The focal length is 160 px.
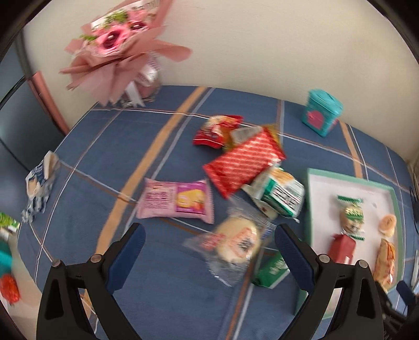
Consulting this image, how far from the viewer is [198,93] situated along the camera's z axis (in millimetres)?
398

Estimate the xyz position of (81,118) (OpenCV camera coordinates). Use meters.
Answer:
(-0.463, -0.224, 0.416)

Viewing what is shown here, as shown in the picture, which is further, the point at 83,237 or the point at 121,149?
the point at 121,149

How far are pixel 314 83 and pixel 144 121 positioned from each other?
47.4cm

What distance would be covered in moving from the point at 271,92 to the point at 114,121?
45.7cm

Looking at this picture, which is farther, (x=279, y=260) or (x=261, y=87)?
(x=261, y=87)

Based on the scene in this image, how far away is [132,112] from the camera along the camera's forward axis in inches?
14.93

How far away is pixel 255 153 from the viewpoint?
9.15 inches

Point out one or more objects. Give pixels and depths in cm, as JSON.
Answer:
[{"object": "blue plaid worktop", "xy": [130, 136], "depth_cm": 32.4}]

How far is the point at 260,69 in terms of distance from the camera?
355mm

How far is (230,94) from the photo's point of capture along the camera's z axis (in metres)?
0.389

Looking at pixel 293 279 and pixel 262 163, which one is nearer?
pixel 293 279

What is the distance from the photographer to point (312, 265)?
0.059m

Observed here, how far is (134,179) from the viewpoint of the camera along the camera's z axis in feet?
0.865

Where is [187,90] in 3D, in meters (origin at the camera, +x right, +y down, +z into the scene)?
(-0.062, -0.260, 0.413)

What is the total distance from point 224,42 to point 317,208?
0.456 metres

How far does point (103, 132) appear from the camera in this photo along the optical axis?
1.138 ft

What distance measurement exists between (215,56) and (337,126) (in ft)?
1.301
